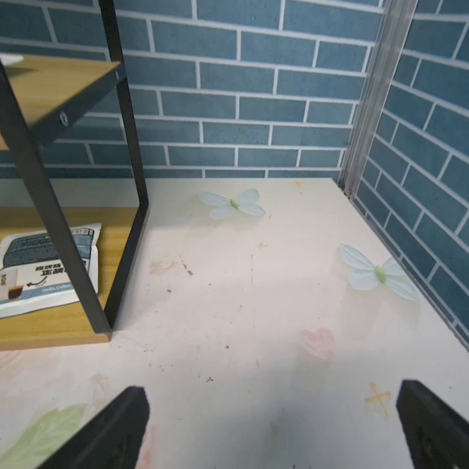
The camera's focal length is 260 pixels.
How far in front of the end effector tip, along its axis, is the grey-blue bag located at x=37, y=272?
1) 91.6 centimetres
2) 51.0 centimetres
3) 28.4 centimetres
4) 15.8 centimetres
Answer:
4
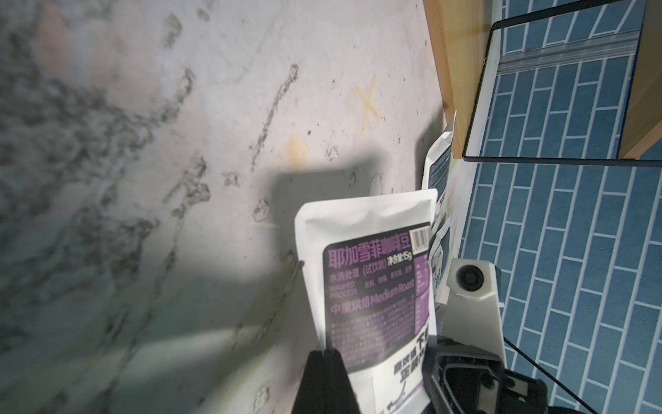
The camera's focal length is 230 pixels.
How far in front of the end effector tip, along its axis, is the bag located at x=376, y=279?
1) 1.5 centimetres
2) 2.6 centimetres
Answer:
2
